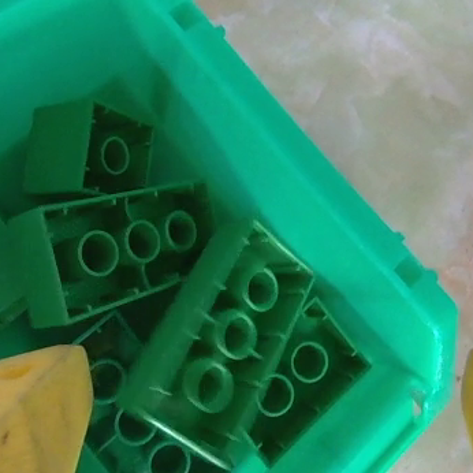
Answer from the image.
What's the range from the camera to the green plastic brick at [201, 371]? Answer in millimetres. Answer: 156
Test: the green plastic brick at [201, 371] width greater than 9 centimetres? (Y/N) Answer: N
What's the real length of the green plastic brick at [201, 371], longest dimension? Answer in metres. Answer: 0.064
